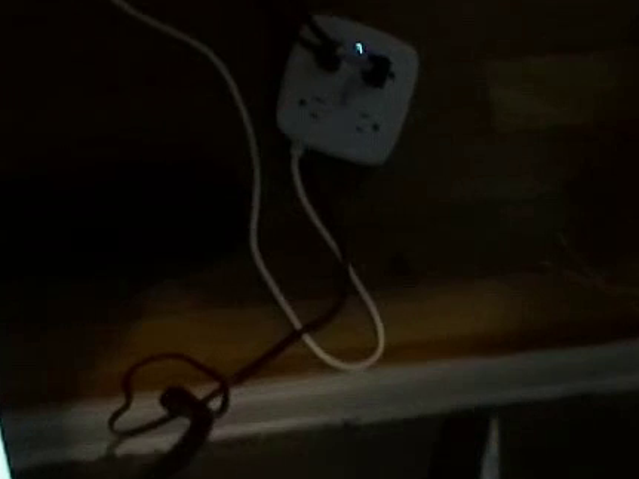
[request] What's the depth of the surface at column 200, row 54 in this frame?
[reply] 96.3cm.
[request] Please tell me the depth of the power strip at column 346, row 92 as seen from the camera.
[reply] 93.1cm.
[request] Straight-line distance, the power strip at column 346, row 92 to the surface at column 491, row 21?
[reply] 13.6cm.
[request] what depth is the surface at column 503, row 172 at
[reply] 95.4cm.
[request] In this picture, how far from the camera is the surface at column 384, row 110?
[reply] 93.0cm.
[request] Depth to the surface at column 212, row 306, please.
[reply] 100.2cm.
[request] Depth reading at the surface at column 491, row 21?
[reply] 92.6cm.
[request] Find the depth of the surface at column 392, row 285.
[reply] 98.1cm.
